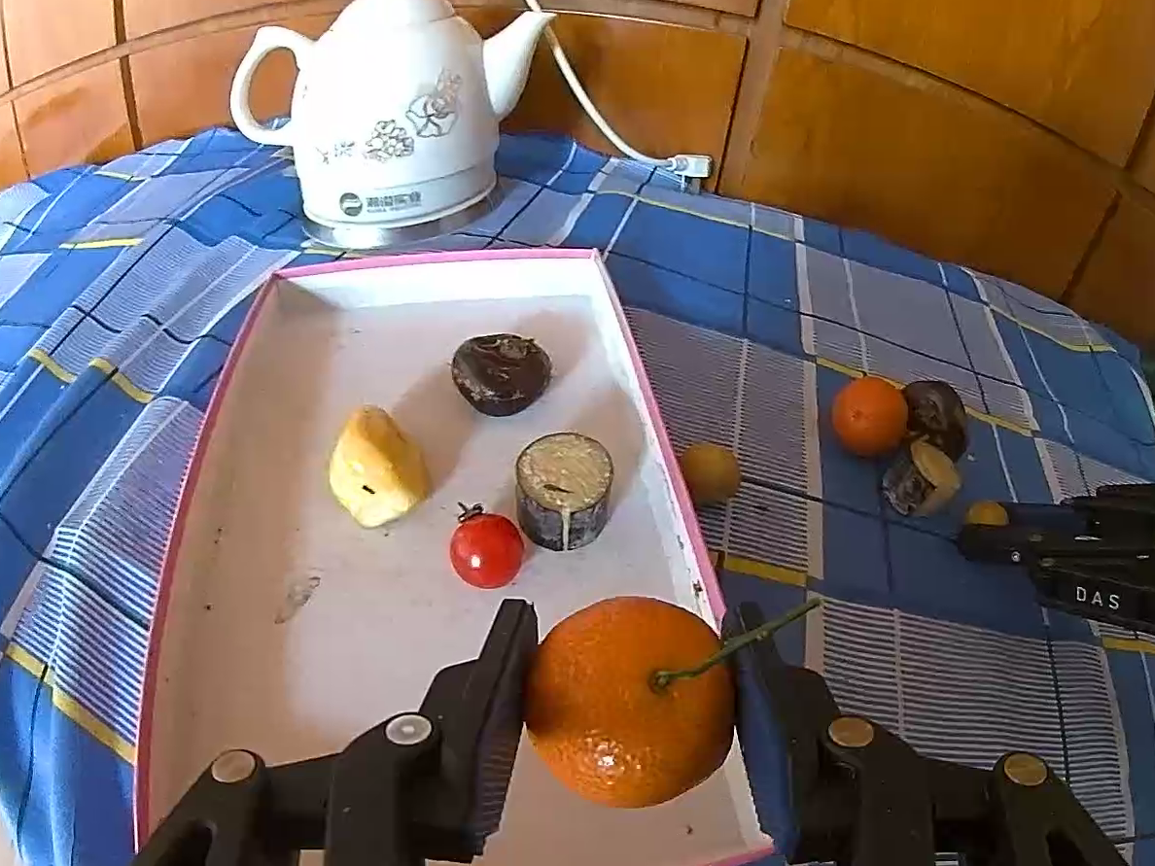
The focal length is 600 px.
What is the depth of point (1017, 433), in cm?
33.0
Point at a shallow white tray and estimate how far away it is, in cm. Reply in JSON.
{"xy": [261, 670], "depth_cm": 17.0}
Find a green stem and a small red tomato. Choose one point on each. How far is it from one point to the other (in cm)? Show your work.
Green stem: at (660, 678), depth ~ 9.4 cm
Small red tomato: at (487, 542), depth ~ 19.4 cm
Difference in the image plane ~ 5.2 cm
Depth difference = 19.4 - 9.4 = 10.0 cm
Distance = sqrt(difference in the image plane**2 + depth difference**2) = sqrt(5.2**2 + 10.0**2) = 11.3 cm
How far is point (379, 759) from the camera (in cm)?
6.6
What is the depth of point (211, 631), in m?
0.174
